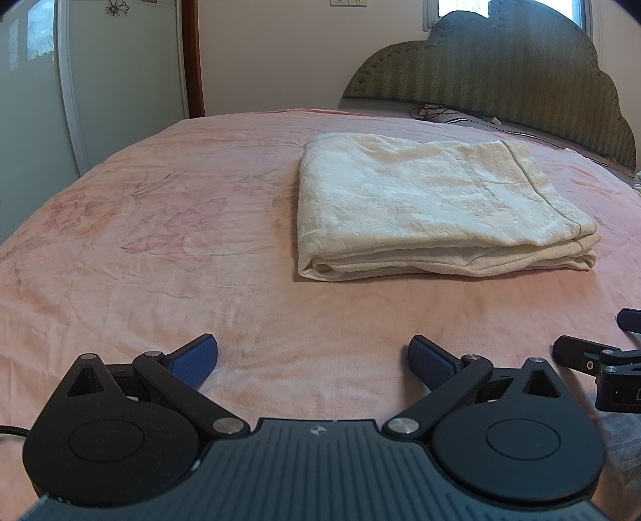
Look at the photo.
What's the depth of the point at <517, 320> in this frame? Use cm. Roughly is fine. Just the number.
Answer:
16
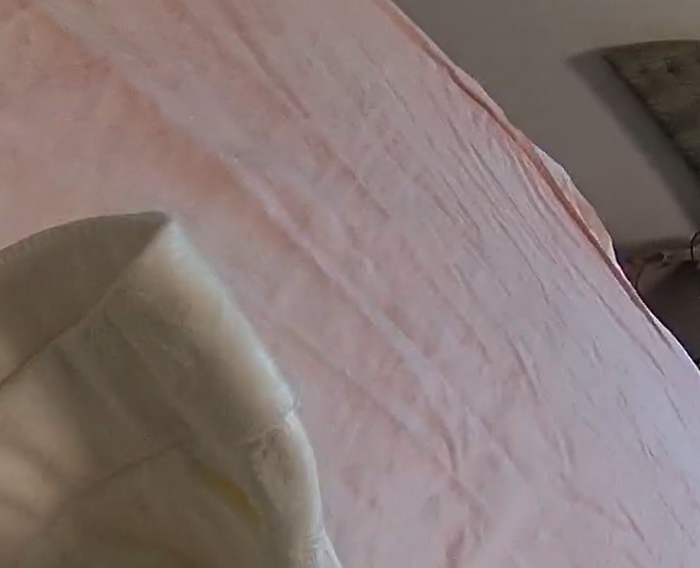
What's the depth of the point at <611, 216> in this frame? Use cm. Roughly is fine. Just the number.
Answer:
132
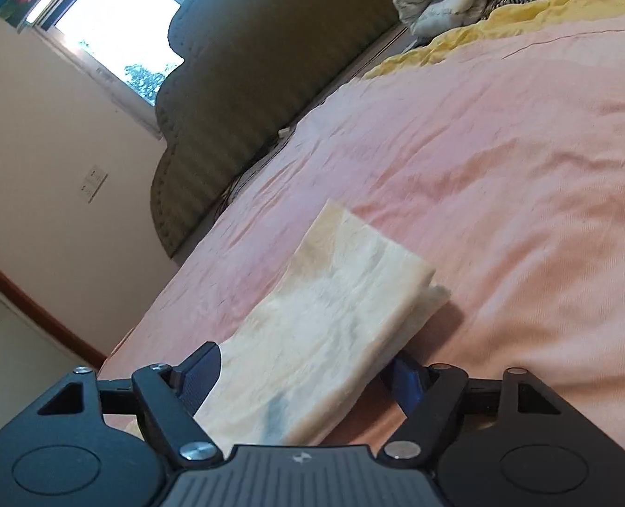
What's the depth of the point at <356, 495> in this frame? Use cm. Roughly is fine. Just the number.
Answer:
5
